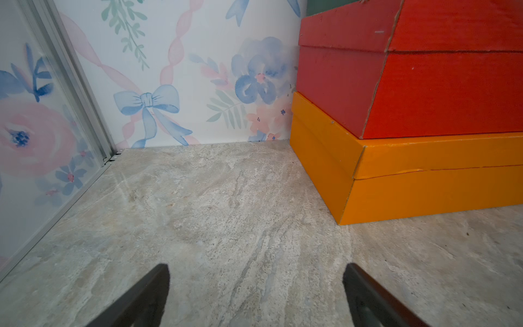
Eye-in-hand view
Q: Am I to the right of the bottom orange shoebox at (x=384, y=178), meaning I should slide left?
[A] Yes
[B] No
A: B
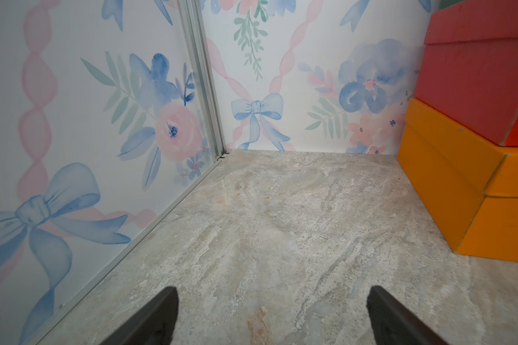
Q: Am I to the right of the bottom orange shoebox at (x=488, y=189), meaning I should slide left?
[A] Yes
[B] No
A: B
